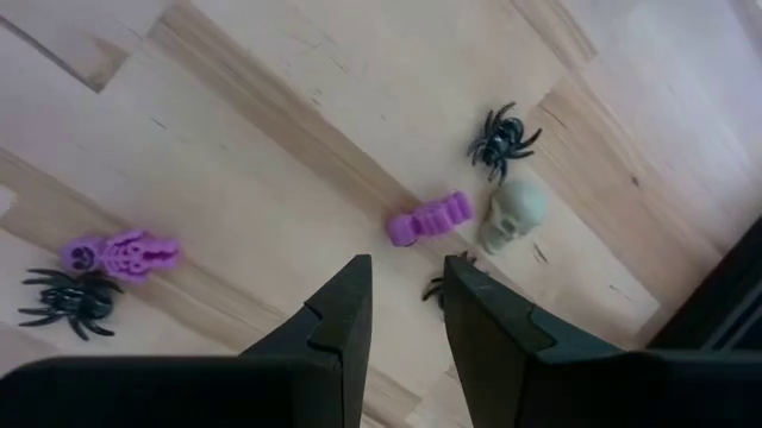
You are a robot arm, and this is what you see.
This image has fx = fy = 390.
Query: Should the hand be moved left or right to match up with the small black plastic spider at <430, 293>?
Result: Right
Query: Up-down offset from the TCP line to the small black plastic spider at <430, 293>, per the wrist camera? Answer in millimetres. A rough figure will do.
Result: Down by 39 millimeters
